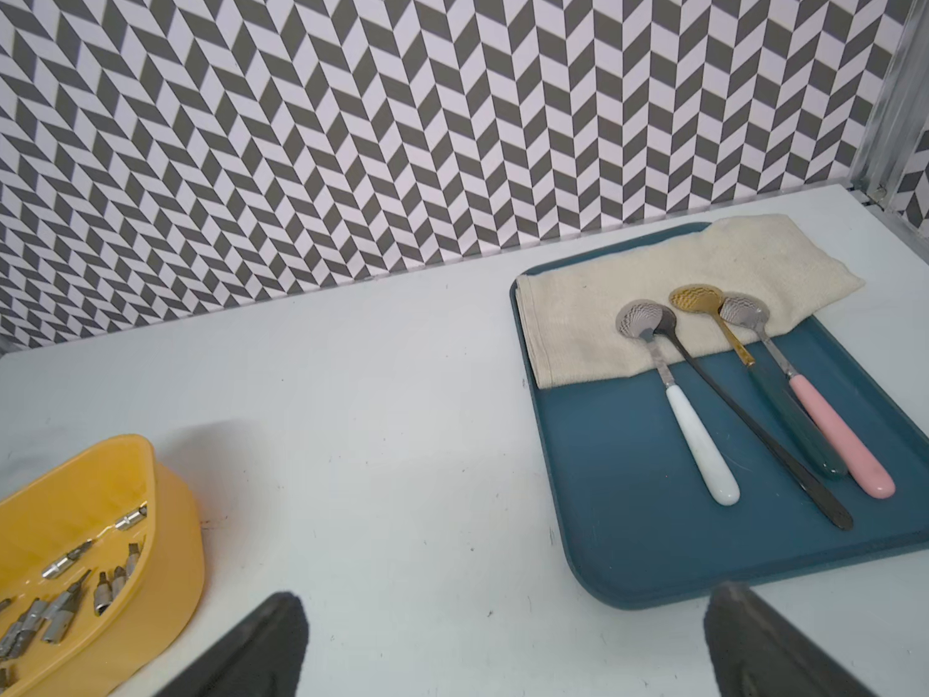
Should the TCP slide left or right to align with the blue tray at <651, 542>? Horizontally, the blue tray at <651, 542> is offset from the gripper to the right.
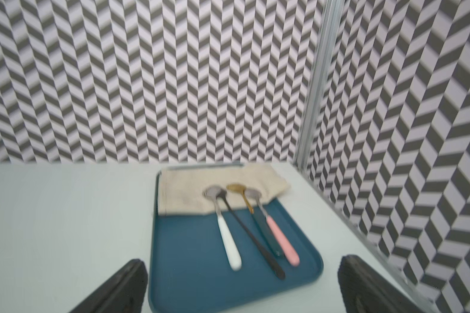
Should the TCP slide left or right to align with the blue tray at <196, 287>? Horizontally, the blue tray at <196, 287> is offset from the gripper to the left.
